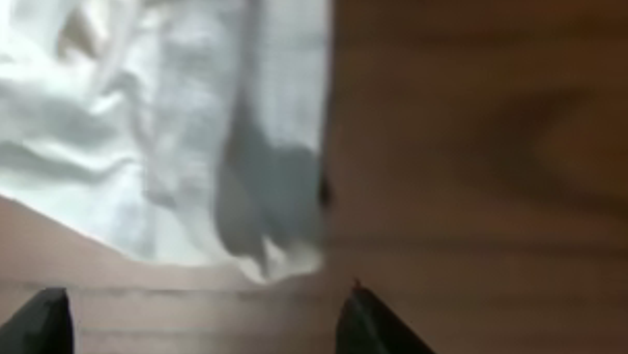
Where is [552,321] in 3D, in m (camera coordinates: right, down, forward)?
(0.079, 0.048, 0.250)

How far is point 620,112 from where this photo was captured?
0.217 meters

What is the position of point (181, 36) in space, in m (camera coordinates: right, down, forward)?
(-0.037, -0.039, 0.183)

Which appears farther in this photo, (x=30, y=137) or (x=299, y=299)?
(x=299, y=299)

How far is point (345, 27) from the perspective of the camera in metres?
0.197

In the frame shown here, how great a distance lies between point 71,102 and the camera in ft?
0.620

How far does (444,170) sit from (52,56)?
4.89 inches

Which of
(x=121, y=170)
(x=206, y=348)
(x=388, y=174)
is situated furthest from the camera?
(x=206, y=348)

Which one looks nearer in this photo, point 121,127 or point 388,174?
point 121,127

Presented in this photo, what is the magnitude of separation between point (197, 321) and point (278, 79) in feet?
0.308

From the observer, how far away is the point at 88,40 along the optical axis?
0.179 meters

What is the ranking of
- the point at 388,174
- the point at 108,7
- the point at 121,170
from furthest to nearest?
the point at 388,174, the point at 121,170, the point at 108,7

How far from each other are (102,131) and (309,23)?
0.224ft

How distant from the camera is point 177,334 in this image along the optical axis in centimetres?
24.0

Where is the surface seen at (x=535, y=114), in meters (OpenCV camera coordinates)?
(0.066, -0.019, 0.215)

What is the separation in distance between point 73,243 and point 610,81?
0.175 meters

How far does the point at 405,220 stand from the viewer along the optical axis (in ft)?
0.746

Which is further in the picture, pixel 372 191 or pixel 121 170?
pixel 372 191

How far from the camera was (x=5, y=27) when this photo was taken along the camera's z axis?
0.162 meters

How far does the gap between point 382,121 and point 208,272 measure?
0.077 metres

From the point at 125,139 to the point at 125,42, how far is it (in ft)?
0.098

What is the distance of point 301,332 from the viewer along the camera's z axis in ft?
0.800

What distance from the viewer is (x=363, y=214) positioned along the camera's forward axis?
22.5 cm
